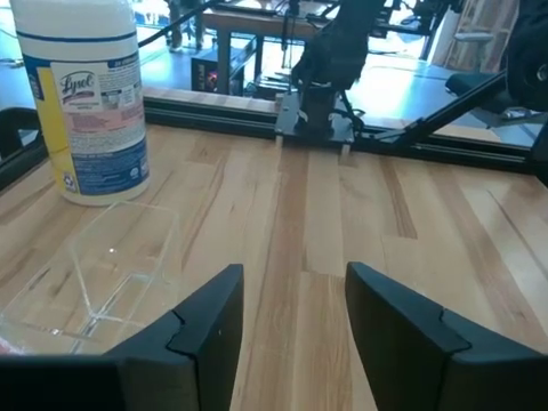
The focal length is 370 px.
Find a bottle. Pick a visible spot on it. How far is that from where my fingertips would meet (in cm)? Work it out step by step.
Where the fingertips would meet: pixel (299, 274), depth ≈ 11.0 cm
Bottle: pixel (75, 33), depth ≈ 32.4 cm
Forward = object depth - fingertip depth = 32.4 - 11.0 = 21.4 cm
Right of the fingertips ≈ -17.7 cm
Down from the fingertips ≈ -17.4 cm
Total distance = √(forward² + right² + down²) = √(21.4² + (-17.7)² + (-17.4)²) = 32.8 cm
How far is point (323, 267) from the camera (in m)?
0.38
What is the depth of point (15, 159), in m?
0.47
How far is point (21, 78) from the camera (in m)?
3.41
